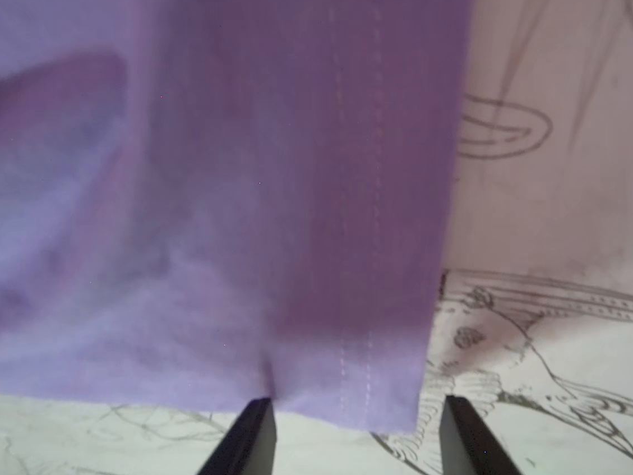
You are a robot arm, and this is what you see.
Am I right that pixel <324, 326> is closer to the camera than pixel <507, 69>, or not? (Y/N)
N
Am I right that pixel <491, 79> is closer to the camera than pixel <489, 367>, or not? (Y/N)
Y
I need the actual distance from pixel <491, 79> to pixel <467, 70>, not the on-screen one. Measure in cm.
0.5 centimetres
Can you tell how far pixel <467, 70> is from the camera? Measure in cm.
5.8 centimetres
